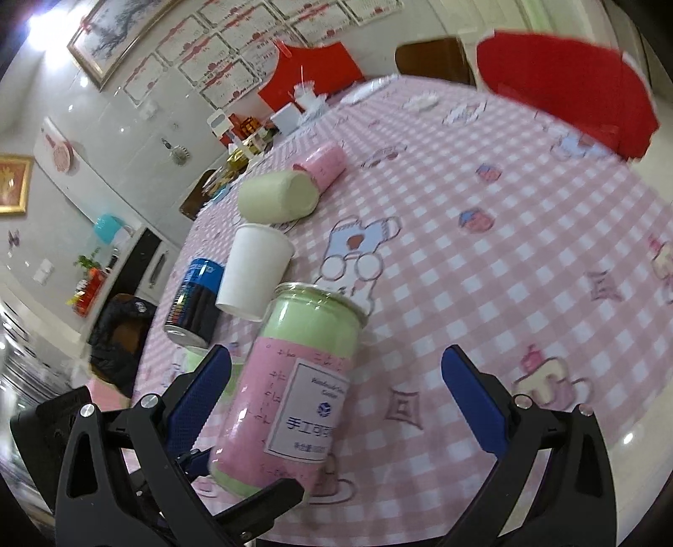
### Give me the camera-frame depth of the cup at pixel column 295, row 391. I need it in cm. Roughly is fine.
The depth is 12 cm.

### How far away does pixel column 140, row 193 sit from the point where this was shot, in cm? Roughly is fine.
Depth: 119 cm.

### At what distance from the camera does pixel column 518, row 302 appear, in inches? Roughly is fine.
5 in, roughly.

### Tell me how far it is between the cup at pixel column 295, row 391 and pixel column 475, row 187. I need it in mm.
Around 222 mm, point to point.

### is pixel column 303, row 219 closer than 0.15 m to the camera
no

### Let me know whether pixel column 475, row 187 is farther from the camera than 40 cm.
no

